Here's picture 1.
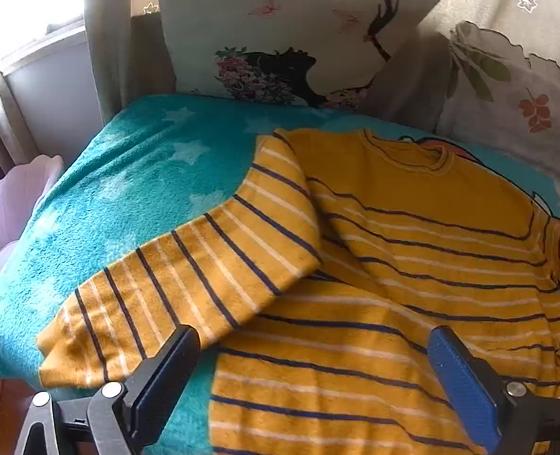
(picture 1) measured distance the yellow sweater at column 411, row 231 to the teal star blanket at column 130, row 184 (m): 0.350
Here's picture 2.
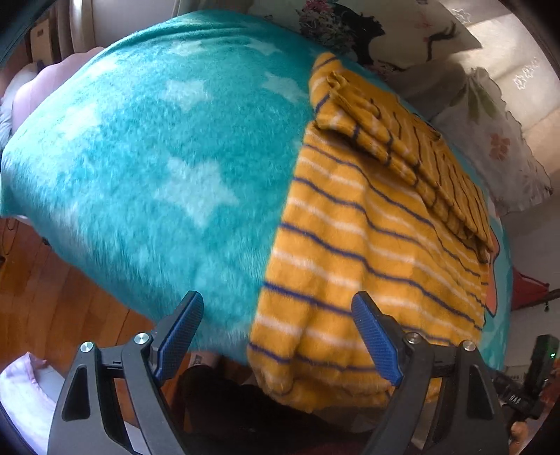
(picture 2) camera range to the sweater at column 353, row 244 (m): 0.154
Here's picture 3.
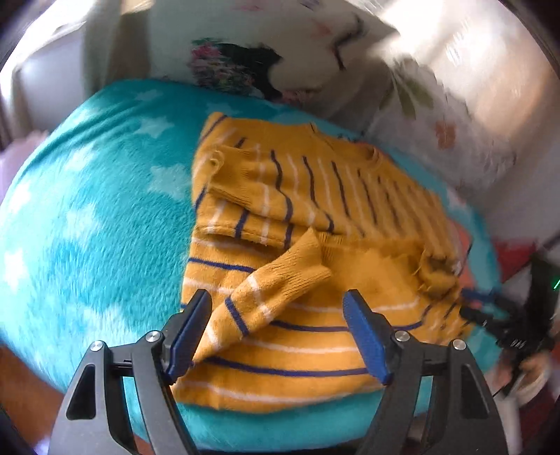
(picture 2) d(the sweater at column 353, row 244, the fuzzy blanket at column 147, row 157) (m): 0.170
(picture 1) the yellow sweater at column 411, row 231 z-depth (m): 0.291
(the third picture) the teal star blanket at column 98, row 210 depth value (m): 0.163
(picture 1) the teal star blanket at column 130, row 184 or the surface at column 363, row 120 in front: teal star blanket at column 130, row 184
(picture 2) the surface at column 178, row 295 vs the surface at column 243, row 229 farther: surface at column 243, row 229
